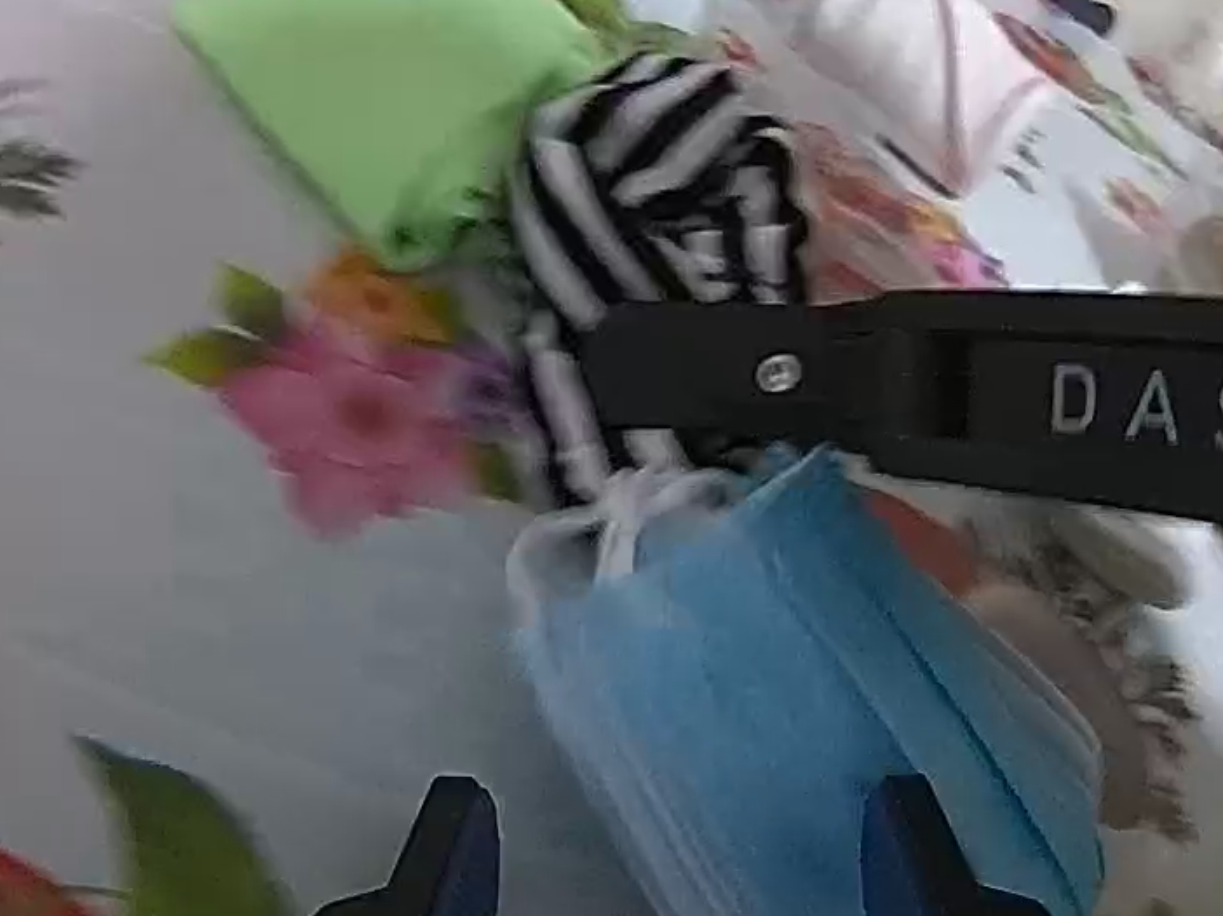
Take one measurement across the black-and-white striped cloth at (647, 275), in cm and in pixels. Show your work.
Real size ≈ 4.3 cm
Edges: (526, 283), (802, 266)
Apparent size = sqrt((802 - 526)^2 + (283 - 266)^2) = 277 px
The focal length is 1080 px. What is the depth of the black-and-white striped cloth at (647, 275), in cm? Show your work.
Depth = focal length * real size / apparent size = 1080 * 4.3 / 277 = 16.8 cm
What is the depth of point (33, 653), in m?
0.111
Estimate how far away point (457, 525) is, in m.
0.152
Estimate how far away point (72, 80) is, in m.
0.159
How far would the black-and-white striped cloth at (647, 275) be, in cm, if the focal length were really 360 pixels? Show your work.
Depth = focal length * real size / apparent size = 360 * 4.3 / 277 = 5.6 cm
